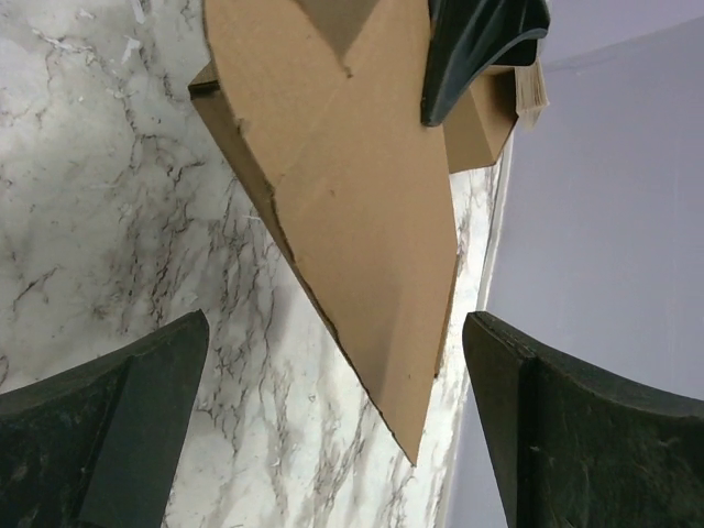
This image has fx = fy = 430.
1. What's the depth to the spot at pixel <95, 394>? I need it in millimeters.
83
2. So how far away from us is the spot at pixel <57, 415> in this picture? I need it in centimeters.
7.3
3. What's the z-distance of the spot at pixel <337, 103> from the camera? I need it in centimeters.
10.7
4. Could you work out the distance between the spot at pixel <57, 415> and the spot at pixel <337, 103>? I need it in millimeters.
87
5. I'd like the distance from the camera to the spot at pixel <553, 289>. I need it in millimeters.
624
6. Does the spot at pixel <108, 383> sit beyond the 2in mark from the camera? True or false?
True
